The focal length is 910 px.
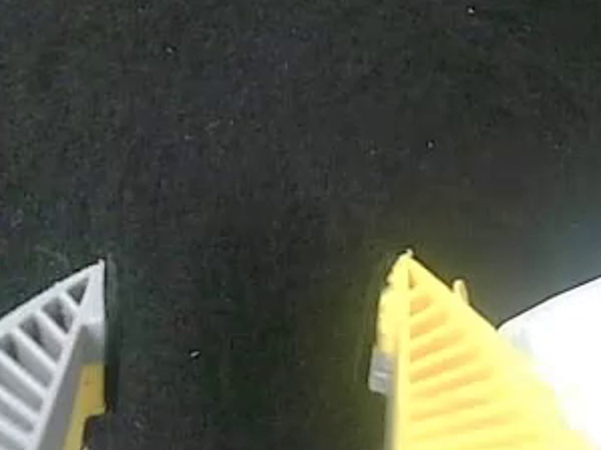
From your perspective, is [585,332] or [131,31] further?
[131,31]

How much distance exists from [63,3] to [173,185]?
0.051 metres

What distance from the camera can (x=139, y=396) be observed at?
0.177m

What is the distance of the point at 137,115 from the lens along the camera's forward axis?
195 millimetres

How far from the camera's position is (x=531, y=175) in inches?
8.10

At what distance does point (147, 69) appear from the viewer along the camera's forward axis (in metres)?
0.199

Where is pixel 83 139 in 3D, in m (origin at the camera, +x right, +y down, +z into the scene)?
(-0.046, -0.018, 0.191)

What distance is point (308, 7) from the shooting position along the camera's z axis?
0.692ft

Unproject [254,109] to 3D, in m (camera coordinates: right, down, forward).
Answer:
(-0.010, -0.025, 0.200)

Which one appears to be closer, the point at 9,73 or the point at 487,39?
the point at 9,73

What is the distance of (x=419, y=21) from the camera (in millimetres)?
214

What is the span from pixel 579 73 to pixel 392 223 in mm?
60

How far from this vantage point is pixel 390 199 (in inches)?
7.81

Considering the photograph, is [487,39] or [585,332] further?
[487,39]

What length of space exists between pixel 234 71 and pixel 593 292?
87mm

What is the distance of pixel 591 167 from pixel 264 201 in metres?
0.073

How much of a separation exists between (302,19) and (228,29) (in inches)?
0.70

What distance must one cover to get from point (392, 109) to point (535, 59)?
0.122 feet

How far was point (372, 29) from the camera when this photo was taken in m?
0.212

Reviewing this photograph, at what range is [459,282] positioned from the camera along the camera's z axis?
194mm

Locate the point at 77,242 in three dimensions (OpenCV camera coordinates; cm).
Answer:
(-4.5, 0.4, 18.4)
